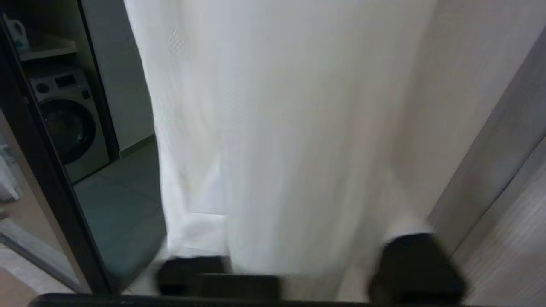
In the comparison between pixel (108,276) and pixel (12,131), the closer to the camera is pixel (12,131).
In the comparison between pixel (51,157) and pixel (104,79), the closer to the camera is pixel (51,157).
Relative to the camera, the washing machine @ (68,119) sits at a depth of 1.98 m.
Relative to the camera, pixel (99,65) sits at a depth of 2.06 m.
